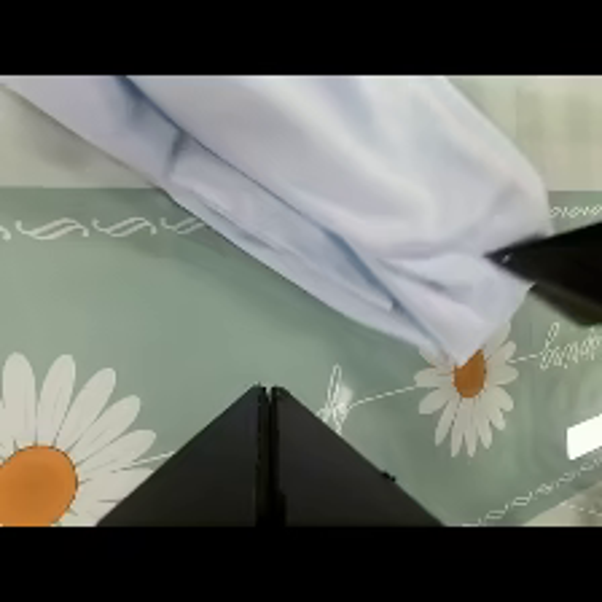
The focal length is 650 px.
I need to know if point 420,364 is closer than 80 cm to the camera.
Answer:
yes
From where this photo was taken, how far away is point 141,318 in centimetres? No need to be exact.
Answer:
approx. 31 cm
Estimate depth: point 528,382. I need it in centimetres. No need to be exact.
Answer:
approx. 52 cm
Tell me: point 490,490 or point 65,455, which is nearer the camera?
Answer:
point 65,455
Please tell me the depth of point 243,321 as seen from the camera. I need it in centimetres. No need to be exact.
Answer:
approx. 35 cm
